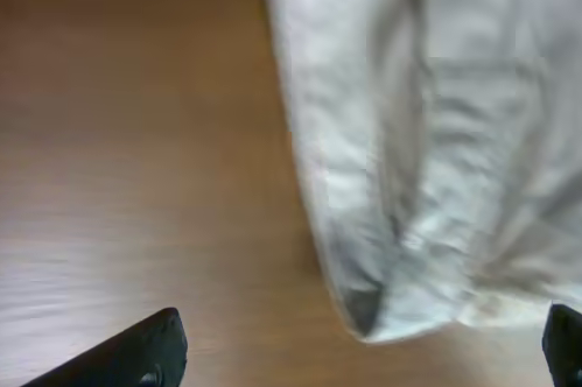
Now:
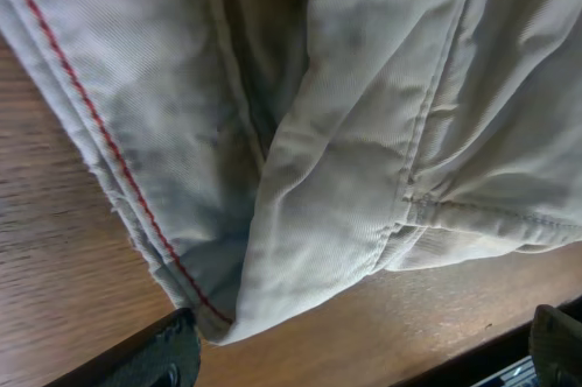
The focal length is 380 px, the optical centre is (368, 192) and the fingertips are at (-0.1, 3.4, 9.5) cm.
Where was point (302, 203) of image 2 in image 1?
[411, 271]
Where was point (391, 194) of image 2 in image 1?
[458, 272]
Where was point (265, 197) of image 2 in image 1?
[393, 267]
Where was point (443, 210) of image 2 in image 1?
[487, 283]
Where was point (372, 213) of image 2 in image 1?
[448, 282]
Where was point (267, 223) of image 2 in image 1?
[393, 280]
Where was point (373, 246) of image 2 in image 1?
[449, 300]
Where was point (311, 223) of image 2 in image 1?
[416, 282]
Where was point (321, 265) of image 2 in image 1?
[422, 305]
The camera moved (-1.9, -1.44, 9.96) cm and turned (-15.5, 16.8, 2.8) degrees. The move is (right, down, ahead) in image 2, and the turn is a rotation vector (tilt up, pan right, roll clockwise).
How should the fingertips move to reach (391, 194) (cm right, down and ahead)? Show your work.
In image 1: (458, 272)
Lens distortion: small
Corrected for the turn = (458, 272) rotated by (15.5, -16.8, -2.8) degrees = (345, 165)
Shift in x = 345 - 391 = -46 px
Pixels from centre = 345 - 368 = -23 px
Depth = (focal length · move right - pixels from centre · move ahead) / shift = (380 · (-1.9) - (-23) · 9.96) / (-46) = (-722 - (-229.08)) / (-46) = -492.92 / (-46) = 10.7 cm
Right of the camera = (x - centre x) · depth / focal length = (391 - 368) · 10.7 / 380 = 0.6 cm
Down from the camera = (y - centre y) · depth / focal length = (194 - 192) · 10.7 / 380 = 0.1 cm
Offset = (right, down, depth) - fingertips = (0.6, 0.1, 10.7) - (-0.1, 3.4, 9.5) = (0.7, -3.3, 1.2) cm
If I closed now, would that point be between the fingertips? no
